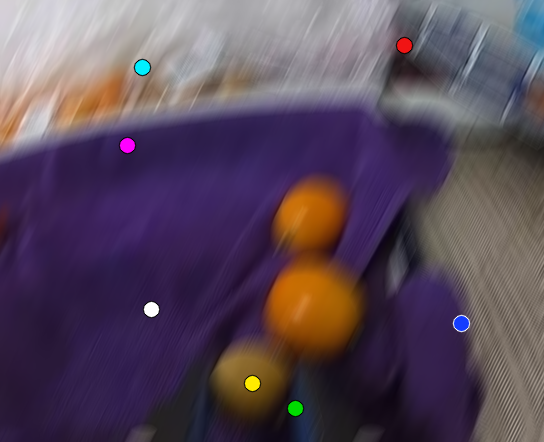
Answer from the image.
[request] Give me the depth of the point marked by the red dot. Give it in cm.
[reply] about 26.8 cm
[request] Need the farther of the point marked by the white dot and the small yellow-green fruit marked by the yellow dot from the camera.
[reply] the point marked by the white dot
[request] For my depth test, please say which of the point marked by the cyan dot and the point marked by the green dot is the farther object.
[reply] the point marked by the cyan dot
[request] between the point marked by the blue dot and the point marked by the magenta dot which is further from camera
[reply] the point marked by the magenta dot
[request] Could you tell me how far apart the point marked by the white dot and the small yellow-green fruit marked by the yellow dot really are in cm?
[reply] about 8.0 cm
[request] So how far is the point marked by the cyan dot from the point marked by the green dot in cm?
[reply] about 29.2 cm
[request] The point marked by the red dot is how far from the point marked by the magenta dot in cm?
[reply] about 21.4 cm
